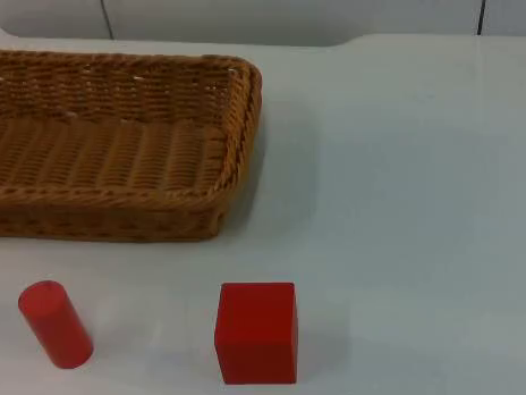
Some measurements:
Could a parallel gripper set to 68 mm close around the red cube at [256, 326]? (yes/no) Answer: Yes.
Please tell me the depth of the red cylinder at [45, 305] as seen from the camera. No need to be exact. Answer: I'd estimate 425 mm.
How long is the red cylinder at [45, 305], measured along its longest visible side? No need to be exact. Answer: Around 65 mm, longest side.
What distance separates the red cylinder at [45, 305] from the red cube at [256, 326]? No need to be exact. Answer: Roughly 129 mm in a straight line.
